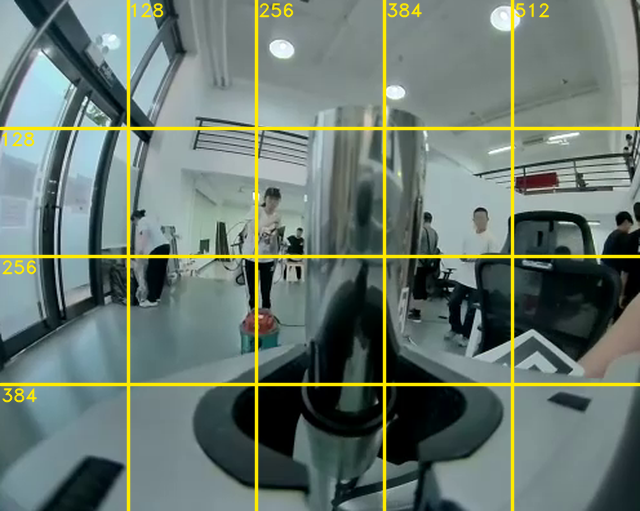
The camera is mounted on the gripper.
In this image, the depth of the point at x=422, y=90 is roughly 4.31 m.
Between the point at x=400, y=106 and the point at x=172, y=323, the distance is 8.03 m.
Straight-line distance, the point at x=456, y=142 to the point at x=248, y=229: 8.62 m.
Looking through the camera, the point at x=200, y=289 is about 3.46 m away.
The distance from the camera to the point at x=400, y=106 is 5.25 m.
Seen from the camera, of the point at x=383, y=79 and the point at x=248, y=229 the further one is the point at x=383, y=79.
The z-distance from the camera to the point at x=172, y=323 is 2.02 m.
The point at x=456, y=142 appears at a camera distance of 6.08 m.
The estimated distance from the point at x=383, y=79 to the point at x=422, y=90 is 1.28 m.
